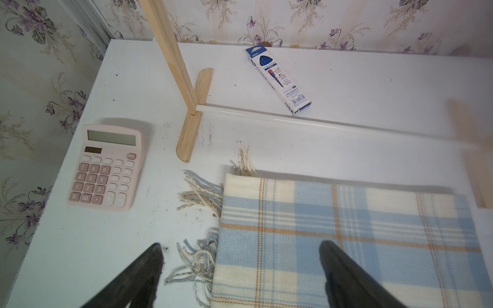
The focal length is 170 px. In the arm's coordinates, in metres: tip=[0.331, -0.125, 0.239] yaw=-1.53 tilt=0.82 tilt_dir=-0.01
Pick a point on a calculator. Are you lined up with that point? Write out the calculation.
Calculator: at (110, 162)
Spot straight below the gripper: (237, 229)
Gap right in the image ≈ -0.243 m
Gap up in the image ≈ 0.112 m
Image right, in the arm's axes = (cos(yaw), sin(yaw)) = (cos(-1.53), sin(-1.53)) = (0.041, -0.999)
Image up, in the arm's axes = (-sin(yaw), cos(yaw)) = (0.999, 0.041)
Move = gap right · image right + gap up · image up = -0.243 · (0.041, -0.999) + 0.112 · (0.999, 0.041) = (0.102, 0.247) m
Target = tip + move = (0.331, -0.125) + (0.102, 0.247) = (0.433, 0.122) m
Length of the move = √(0.102² + 0.247²) = 0.267 m
Lined up (within 0.02 m)? 0.267 ≥ 0.02, so no
